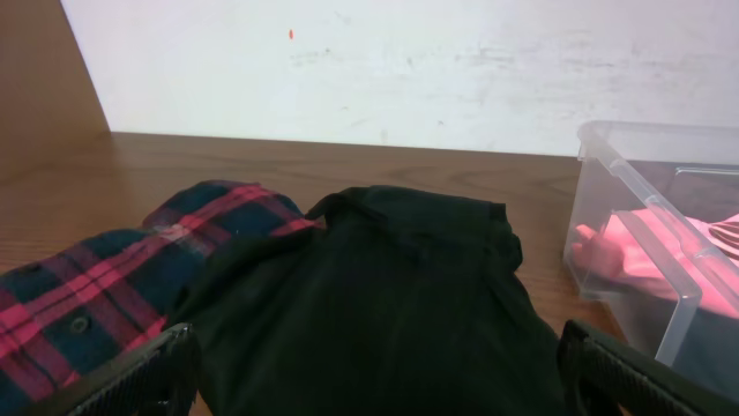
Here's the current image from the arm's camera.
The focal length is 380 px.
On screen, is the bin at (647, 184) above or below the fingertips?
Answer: Above
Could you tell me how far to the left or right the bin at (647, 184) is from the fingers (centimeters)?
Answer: 17.8 right
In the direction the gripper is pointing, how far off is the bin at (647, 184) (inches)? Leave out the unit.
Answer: 6.0
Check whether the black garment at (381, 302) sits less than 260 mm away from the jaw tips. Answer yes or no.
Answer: Yes
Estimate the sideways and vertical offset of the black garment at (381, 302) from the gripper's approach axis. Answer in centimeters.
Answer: 0.7 right; 10.5 down
